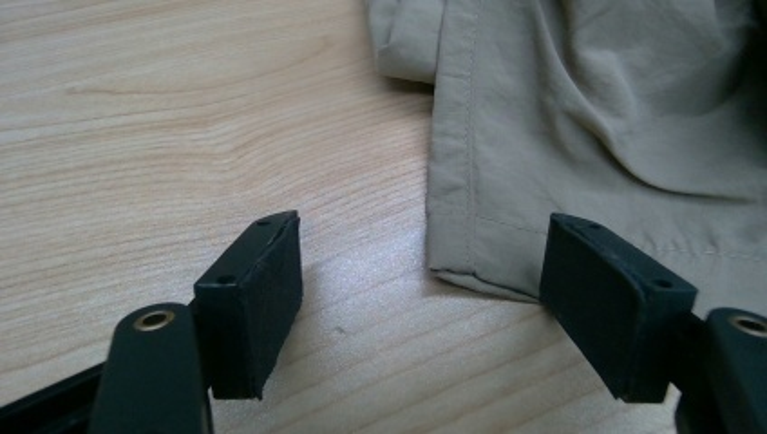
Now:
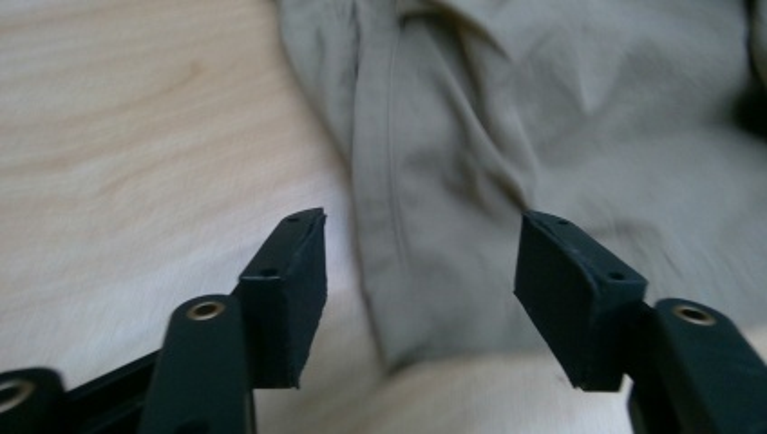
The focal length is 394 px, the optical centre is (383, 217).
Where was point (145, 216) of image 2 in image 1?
[274, 172]
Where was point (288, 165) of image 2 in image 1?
[417, 134]
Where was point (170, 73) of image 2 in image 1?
[303, 45]
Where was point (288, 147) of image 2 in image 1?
[417, 117]
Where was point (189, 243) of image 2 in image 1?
[315, 202]
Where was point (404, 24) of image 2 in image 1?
out of view
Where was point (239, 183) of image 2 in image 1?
[367, 148]
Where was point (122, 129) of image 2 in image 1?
[257, 93]
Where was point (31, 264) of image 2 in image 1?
[171, 209]
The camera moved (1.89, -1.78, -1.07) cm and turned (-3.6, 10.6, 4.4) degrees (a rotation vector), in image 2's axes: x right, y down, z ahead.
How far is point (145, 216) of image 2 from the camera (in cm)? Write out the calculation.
Same point in image 1: (274, 172)
Lens distortion: small
Corrected for the turn = (274, 172) rotated by (3.6, -10.6, -4.4) degrees = (184, 155)
Shift in y = 155 - 216 = -61 px
Pixels from centre = 155 - 217 = -62 px
Depth = (focal length * move down - pixels from centre * move ahead) / shift = (394 * (-1.78) - (-62) * (-1.07)) / (-61) = (-701.32 - 66.34) / (-61) = -767.66 / (-61) = 12.6 cm
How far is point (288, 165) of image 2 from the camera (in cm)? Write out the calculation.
Same point in image 1: (417, 134)
Lens distortion: small
Corrected for the turn = (417, 134) rotated by (3.6, -10.6, -4.4) degrees = (336, 108)
Shift in y = 108 - 165 = -57 px
Pixels from centre = 108 - 217 = -109 px
Depth = (focal length * move down - pixels from centre * move ahead) / shift = (394 * (-1.78) - (-109) * (-1.07)) / (-57) = (-701.32 - 116.63) / (-57) = -817.95 / (-57) = 14.4 cm
